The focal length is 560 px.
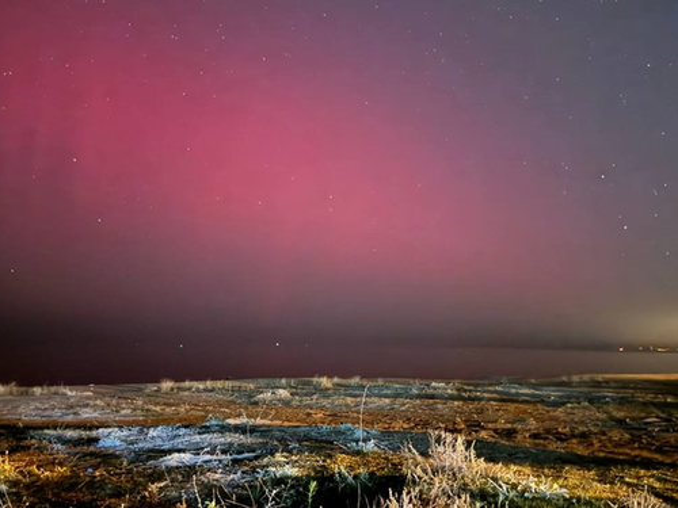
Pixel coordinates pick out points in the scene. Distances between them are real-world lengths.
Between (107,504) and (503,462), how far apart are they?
16.5ft

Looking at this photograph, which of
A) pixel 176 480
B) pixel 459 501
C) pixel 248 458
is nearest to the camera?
pixel 459 501

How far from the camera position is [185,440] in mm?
7911

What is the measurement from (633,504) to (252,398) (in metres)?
11.2

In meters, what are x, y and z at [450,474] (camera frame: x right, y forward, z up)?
(1.15, 5.85, -2.30)

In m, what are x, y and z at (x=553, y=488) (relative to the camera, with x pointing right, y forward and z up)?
(2.14, 5.69, -2.35)

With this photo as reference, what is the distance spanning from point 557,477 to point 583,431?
4.33 m

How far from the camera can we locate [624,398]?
1513 centimetres

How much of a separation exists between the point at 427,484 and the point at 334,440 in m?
2.82

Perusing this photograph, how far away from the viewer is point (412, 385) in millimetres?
19419

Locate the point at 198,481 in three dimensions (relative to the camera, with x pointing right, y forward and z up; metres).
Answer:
(-1.45, 5.70, -2.36)

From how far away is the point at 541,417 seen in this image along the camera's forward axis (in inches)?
472

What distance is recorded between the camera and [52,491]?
5341 mm

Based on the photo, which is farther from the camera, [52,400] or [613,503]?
[52,400]

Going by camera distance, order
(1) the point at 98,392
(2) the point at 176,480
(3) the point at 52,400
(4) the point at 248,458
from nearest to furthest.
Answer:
(2) the point at 176,480 → (4) the point at 248,458 → (3) the point at 52,400 → (1) the point at 98,392

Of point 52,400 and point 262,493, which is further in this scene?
point 52,400

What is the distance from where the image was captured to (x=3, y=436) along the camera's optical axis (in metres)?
7.98

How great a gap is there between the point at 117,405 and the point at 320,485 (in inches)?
323

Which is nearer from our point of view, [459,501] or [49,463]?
[459,501]

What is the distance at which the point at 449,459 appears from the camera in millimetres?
6167

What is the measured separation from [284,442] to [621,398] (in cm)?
1093

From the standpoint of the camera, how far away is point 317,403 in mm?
14144

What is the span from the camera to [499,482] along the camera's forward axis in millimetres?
5840
